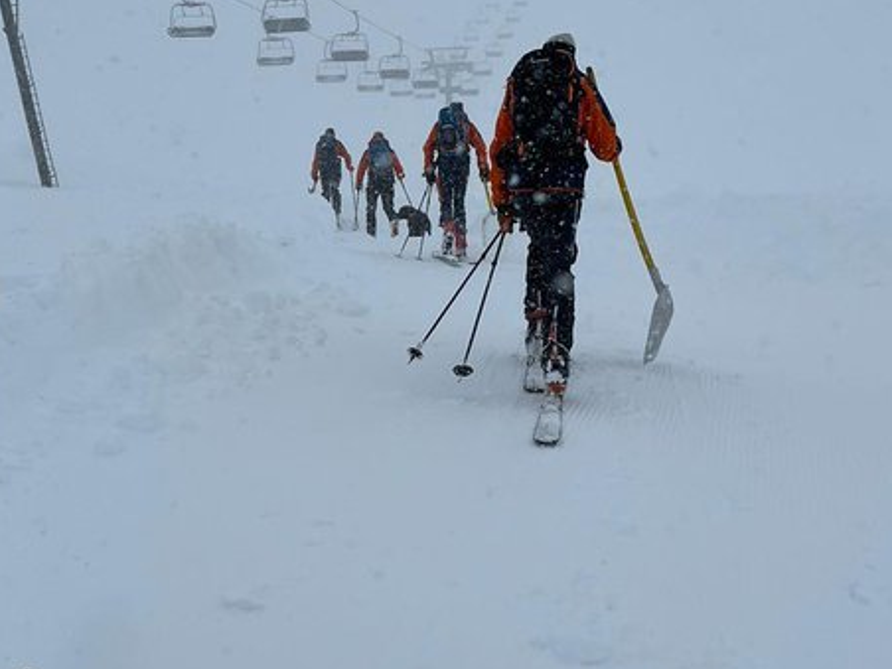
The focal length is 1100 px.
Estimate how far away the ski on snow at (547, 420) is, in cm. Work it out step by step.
Endpoints: (553, 393), (544, 447)
Actual span: about 33.8 cm
Span in the image = sqrt((553 - 544)^2 + (447 - 393)^2) = 55 px
Depth = focal length * actual span / span in the image = 1100 * 33.8 / 55 = 676.0 cm
